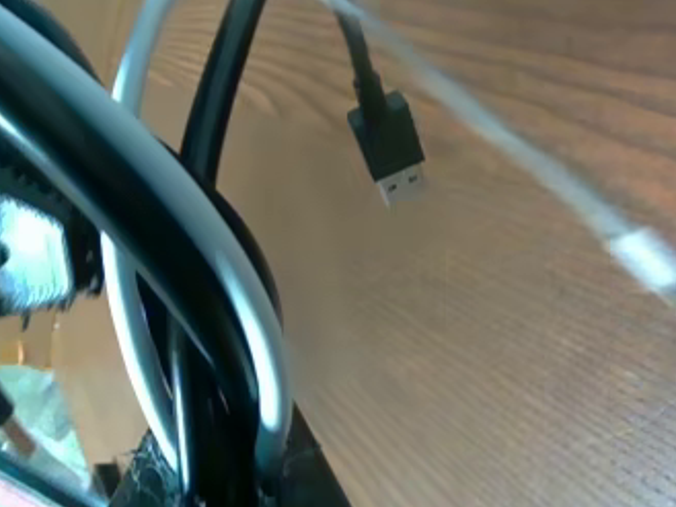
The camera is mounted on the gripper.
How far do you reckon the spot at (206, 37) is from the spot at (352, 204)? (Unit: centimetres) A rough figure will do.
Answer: about 29 centimetres
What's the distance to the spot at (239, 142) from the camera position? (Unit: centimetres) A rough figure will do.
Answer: about 51 centimetres
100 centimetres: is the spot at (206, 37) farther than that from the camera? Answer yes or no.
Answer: no
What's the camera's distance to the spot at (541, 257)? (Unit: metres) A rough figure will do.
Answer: about 0.28 metres
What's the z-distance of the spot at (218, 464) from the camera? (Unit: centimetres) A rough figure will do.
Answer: about 8 centimetres
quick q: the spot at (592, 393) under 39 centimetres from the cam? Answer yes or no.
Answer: yes
